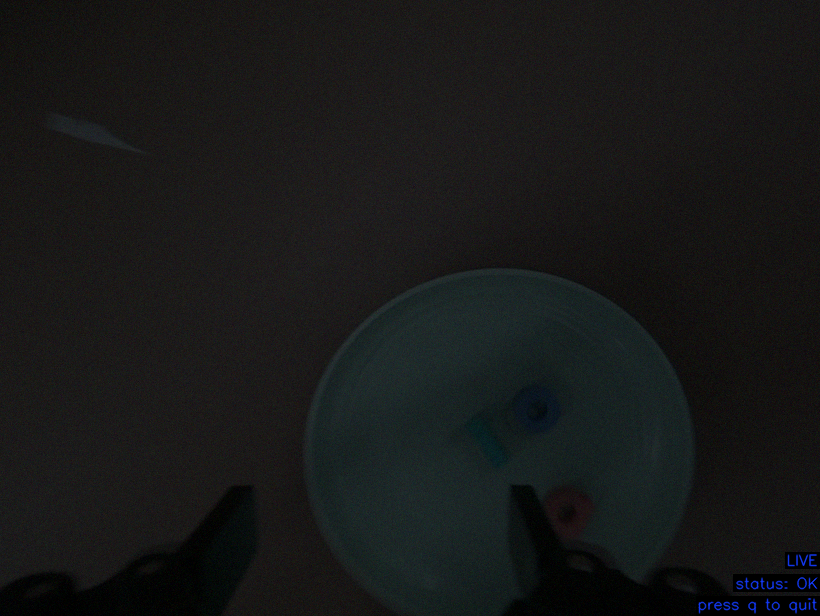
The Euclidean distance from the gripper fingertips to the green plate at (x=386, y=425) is 11.0cm.
